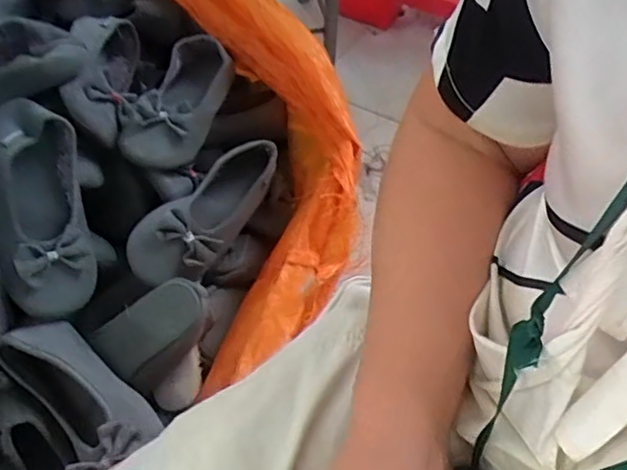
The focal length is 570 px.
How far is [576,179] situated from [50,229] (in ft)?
1.878

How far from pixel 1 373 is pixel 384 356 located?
46.7 centimetres

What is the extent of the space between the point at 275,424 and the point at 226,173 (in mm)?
447

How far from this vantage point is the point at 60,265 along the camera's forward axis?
0.614 metres

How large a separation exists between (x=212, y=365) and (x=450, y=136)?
42.6cm

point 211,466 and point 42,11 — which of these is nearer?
point 211,466

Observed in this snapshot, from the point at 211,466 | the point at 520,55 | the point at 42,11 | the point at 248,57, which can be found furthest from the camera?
the point at 42,11

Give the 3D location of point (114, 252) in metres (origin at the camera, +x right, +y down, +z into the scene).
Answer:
(-0.254, 0.023, 0.729)

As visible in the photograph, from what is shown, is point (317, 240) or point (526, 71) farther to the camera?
point (317, 240)

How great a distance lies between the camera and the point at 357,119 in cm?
108.4

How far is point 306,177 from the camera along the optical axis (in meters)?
0.857

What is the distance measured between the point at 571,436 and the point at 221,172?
567 millimetres

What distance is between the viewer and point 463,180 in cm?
33.1

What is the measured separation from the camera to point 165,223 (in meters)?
0.647

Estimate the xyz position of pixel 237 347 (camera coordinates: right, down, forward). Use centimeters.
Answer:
(-8.6, 12.8, 64.8)

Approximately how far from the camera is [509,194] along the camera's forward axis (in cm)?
33.0

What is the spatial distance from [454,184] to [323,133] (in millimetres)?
430

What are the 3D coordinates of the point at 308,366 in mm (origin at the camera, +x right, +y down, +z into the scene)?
(-3, 84, 364)

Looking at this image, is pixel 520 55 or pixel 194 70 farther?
pixel 194 70

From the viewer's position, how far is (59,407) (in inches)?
22.72

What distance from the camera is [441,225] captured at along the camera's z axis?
32.9 centimetres

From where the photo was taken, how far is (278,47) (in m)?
0.782

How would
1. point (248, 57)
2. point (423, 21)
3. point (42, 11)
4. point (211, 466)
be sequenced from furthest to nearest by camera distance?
point (423, 21) > point (42, 11) > point (248, 57) > point (211, 466)
